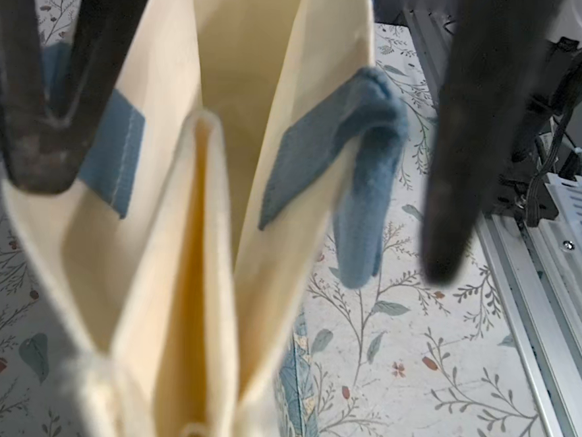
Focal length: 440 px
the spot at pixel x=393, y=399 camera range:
34 centimetres.
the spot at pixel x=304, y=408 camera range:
31 centimetres.
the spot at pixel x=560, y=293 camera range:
44 centimetres.
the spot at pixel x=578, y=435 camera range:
36 centimetres.
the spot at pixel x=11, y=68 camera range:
6 centimetres.
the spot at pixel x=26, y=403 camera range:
27 centimetres.
